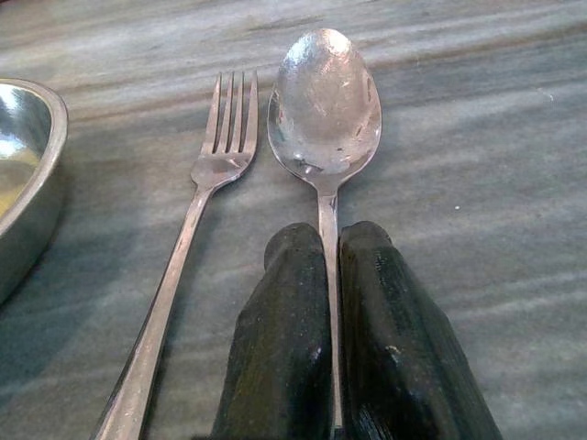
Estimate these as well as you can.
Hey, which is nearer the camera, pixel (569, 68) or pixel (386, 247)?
Pixel (386, 247).
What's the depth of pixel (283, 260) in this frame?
About 8.2 centimeters.
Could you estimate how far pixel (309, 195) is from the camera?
About 12.8 centimeters.
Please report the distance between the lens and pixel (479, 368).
About 7.8 centimeters.
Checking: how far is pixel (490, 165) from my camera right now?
About 11.4 centimeters.
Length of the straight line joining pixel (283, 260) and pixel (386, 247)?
About 2.3 centimeters.
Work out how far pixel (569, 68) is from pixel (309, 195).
About 10.8 centimeters.
